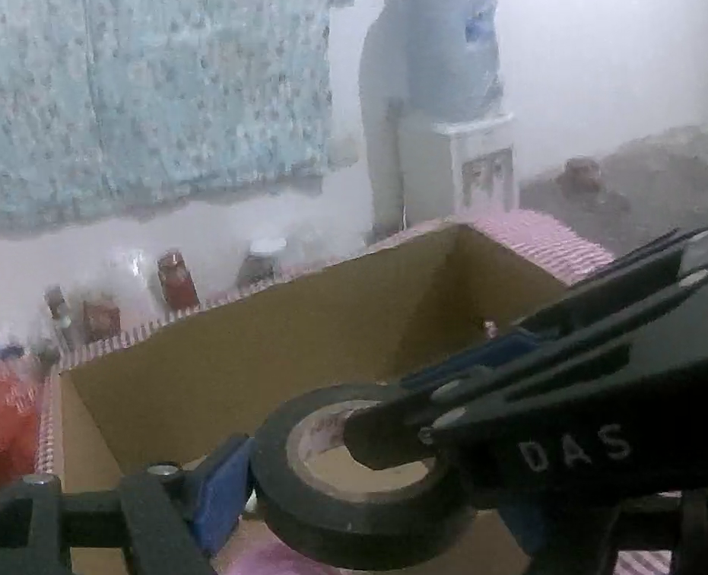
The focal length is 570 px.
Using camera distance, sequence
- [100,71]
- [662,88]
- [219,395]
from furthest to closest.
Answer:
1. [662,88]
2. [100,71]
3. [219,395]

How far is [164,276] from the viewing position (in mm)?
1419

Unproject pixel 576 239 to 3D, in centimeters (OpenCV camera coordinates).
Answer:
(25.8, -5.8, 62.9)

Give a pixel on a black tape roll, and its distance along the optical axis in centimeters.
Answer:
(365, 542), 11.7 centimeters

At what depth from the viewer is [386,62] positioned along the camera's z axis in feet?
5.14

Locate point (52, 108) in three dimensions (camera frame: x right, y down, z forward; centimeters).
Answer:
(-73.8, -44.2, 120.2)

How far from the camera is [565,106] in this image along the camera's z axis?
1845mm

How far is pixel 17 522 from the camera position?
8.2cm

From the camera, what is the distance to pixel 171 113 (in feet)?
4.45

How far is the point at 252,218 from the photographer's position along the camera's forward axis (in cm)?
157.9

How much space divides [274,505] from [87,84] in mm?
1383

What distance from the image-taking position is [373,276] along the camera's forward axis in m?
0.43

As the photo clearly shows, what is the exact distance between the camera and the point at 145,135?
1342 millimetres

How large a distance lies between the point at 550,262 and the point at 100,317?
118.0 cm

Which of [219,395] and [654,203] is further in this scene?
[654,203]

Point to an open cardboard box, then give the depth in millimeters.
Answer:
[289,341], 424 millimeters

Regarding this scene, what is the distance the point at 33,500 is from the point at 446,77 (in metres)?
1.54

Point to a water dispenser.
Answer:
(441, 97)

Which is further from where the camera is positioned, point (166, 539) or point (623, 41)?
point (623, 41)

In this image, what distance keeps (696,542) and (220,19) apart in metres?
1.50
